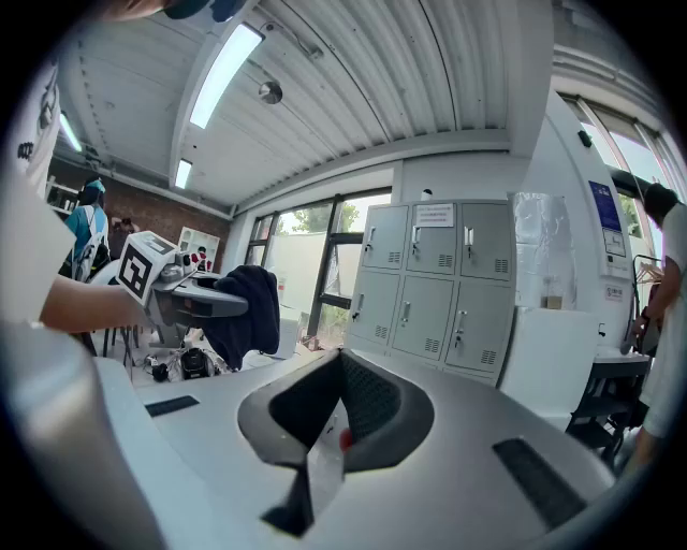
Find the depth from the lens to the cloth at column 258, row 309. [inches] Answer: 8.0
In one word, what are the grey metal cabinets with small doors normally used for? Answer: Storage
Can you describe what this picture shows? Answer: A fisheye view from a gripper shows a bright room with grey metal lockers, large windows and a few people, while another gripper on the left holds a dark cloth.
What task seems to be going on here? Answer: Handling a dark cloth with grippers
